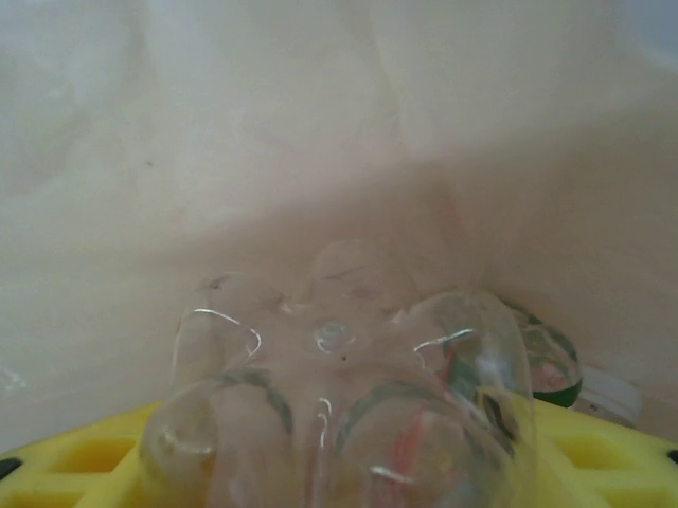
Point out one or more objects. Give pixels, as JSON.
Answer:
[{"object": "clear bottle", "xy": [350, 407]}]

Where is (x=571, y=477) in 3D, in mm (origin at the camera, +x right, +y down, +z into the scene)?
(33, 31, 58)

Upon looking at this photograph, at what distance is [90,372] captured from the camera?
35.2 centimetres

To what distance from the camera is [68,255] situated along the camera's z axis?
0.370 meters

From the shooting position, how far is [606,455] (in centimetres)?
6.8

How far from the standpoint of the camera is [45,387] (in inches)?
14.44

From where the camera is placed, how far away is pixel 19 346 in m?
0.386

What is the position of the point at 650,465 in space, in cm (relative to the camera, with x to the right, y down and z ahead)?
(4.7, 3.1, 6.1)

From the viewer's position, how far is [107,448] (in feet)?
0.234

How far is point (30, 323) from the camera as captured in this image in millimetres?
384

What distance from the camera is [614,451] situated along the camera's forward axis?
0.219 ft
